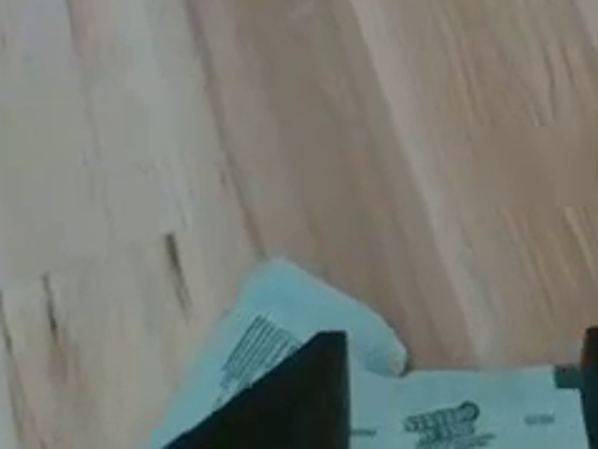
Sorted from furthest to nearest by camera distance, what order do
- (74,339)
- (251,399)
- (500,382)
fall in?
(74,339) > (500,382) > (251,399)

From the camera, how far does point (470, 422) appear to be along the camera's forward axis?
0.138 metres

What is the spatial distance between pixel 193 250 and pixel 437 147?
0.052 meters

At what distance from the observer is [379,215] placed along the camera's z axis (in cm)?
15.7

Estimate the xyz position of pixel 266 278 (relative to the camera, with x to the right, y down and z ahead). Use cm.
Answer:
(-0.6, 1.0, 15.7)

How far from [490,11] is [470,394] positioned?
7.9 cm

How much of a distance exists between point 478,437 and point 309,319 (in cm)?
3.7

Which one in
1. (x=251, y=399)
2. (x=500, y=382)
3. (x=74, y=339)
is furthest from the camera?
(x=74, y=339)

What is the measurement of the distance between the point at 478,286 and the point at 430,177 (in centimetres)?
2.4

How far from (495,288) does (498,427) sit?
0.026 m

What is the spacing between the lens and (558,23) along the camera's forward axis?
162mm

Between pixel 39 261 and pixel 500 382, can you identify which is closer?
pixel 500 382

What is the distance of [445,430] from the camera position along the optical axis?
5.44 inches

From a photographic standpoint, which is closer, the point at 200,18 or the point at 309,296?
the point at 309,296

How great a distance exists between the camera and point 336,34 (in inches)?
6.76

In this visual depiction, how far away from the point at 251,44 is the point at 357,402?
79 millimetres

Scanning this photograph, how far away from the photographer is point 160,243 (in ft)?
0.542

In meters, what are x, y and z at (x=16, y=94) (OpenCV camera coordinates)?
(-0.060, -0.028, 0.184)

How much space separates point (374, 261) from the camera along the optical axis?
6.07 inches

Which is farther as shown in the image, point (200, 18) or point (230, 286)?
point (200, 18)

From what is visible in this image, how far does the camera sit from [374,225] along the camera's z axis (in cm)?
15.6

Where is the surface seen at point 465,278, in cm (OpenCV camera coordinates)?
(3.1, 1.0, 15.0)

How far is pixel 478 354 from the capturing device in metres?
0.145
